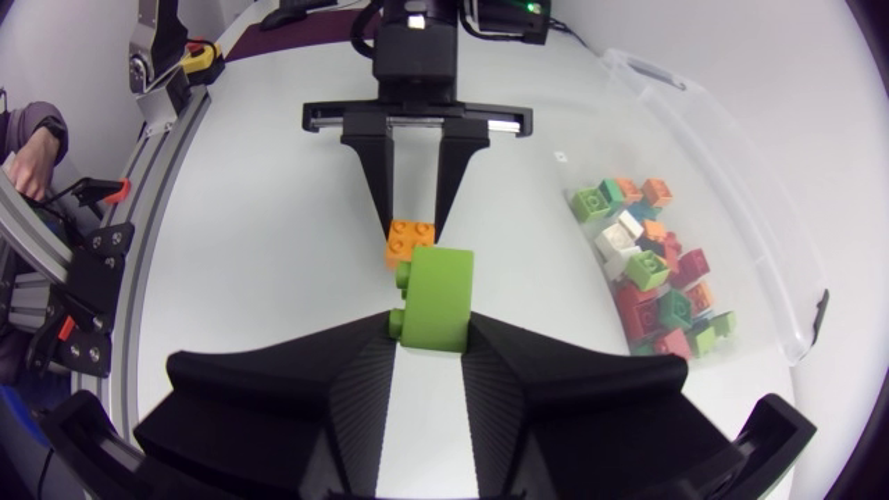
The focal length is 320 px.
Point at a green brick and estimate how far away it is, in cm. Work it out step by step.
Pixel: (436, 300)
Endpoints: (425, 349), (437, 248)
Size in pixels = √((437 - 425)² + (349 - 248)²) = 102 px
Real size ≈ 3.2 cm
Depth = focal length · real size / size in pixels = 320 · 3.2 / 102 = 10.0 cm
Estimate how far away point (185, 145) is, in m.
0.321
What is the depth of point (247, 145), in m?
0.340
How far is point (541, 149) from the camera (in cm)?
38.9
